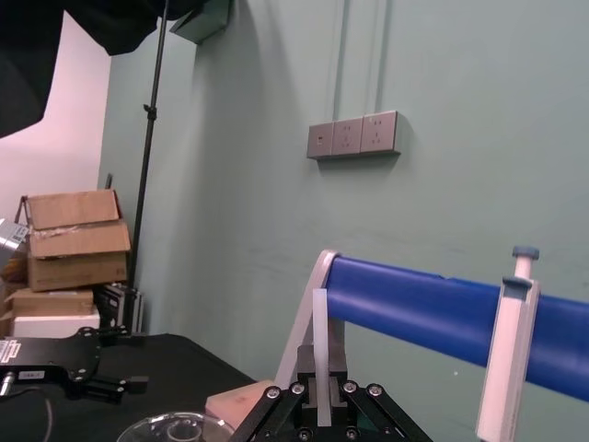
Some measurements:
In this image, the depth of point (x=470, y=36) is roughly 71.0 centimeters.
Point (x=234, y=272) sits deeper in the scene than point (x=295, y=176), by 18.3 centimeters.
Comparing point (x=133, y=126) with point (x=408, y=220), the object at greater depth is point (x=133, y=126).
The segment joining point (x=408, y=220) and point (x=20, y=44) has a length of 123.0 centimeters.
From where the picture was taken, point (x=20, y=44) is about 107.8 centimeters away.
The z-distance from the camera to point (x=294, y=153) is 105.4 centimeters.
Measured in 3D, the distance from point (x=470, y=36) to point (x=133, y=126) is 189.3 centimeters.
